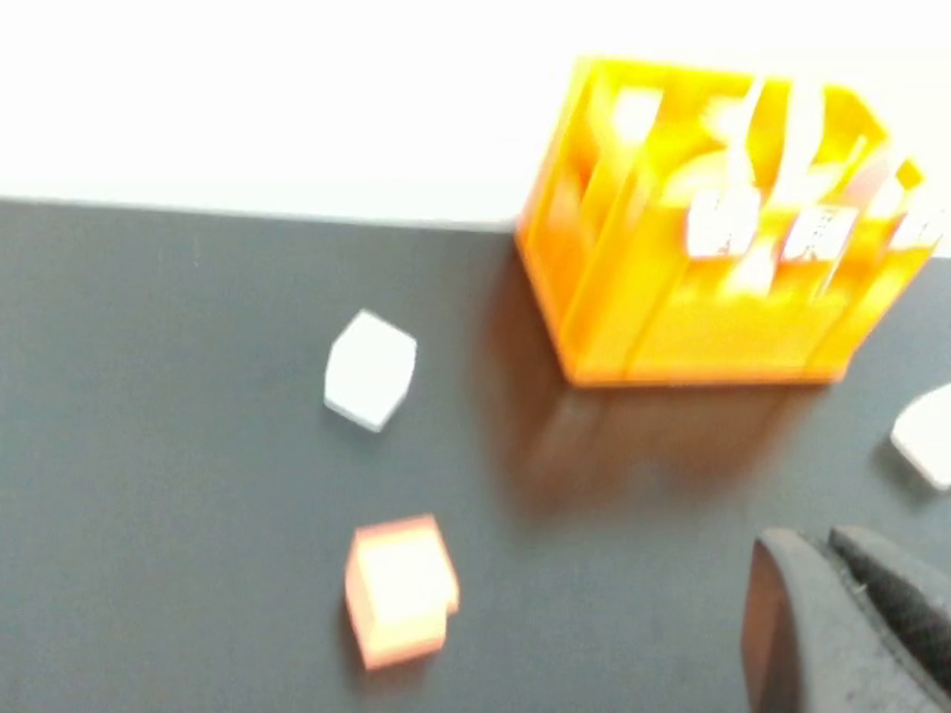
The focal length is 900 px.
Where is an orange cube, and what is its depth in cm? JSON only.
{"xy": [401, 585], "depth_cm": 38.6}
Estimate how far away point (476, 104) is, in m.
0.573
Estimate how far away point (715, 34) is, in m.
0.571
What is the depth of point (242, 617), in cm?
40.0
